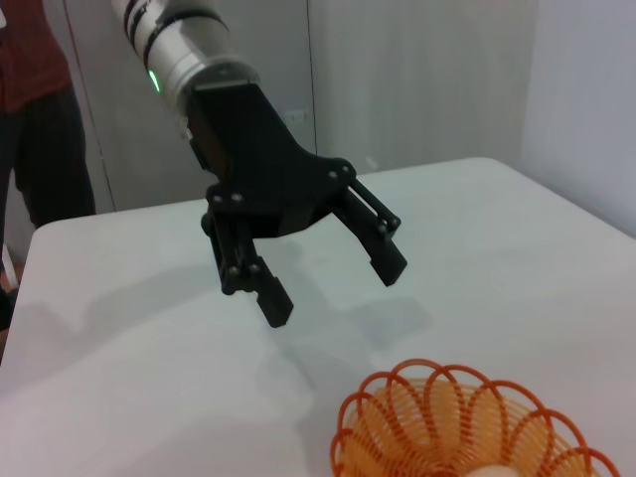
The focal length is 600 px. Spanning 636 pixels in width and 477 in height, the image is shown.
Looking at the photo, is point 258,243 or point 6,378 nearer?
point 6,378

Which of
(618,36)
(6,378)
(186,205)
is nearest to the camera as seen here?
(6,378)

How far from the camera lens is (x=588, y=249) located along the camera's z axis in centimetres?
62.6

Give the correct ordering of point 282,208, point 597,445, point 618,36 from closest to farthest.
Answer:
1. point 282,208
2. point 597,445
3. point 618,36

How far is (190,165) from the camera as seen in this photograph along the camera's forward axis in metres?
1.942

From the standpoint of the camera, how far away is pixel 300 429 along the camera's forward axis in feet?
1.356

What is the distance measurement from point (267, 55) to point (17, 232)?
93.0cm

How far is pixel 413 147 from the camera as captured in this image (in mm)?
1352

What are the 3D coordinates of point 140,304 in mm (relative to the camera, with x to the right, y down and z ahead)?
(-167, 59, 548)

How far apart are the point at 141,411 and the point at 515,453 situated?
0.253m

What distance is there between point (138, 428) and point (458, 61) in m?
0.889

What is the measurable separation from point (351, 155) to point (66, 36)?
2.795 ft

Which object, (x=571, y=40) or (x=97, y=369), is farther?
(x=571, y=40)

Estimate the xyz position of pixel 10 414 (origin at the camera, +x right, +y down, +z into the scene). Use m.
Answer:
(-0.222, 0.124, 0.429)

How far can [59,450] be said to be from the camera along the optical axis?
400mm

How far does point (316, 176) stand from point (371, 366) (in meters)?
0.195

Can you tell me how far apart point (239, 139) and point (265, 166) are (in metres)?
0.022

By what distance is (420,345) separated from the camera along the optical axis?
492 mm

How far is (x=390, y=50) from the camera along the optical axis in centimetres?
136.8

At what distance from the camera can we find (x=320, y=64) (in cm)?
186.4

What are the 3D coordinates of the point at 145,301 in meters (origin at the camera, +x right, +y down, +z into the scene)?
(-0.164, 0.056, 0.553)

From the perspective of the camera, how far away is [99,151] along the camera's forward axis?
1848 millimetres

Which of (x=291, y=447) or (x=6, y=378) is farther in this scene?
(x=6, y=378)
